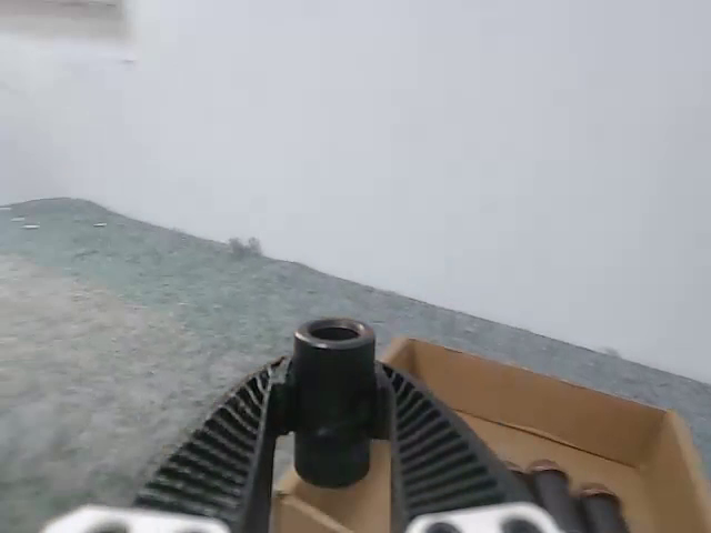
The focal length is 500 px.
The black sleeve seen at (332, 400) to the box seen at (633, 422), how far? (in meters)
Answer:
0.226 m.
When you look at this picture and think about how far things are from the camera, which would you say is nearer, the white wall seen at (446, 133) or the black sleeve seen at (332, 400)?
Answer:
The black sleeve.
Distance between the spot at pixel (554, 452) and the spot at pixel (199, 508) please
(in meters)
Answer:
0.252 m.
